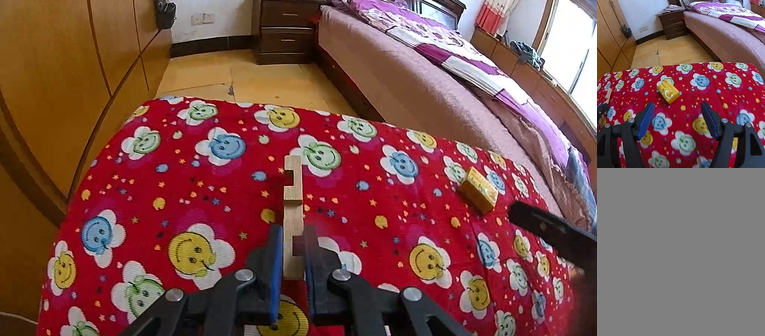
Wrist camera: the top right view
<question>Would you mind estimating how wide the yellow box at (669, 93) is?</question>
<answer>Approx. 2.7 cm.</answer>
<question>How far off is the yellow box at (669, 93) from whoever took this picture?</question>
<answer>Approx. 15.4 cm.</answer>
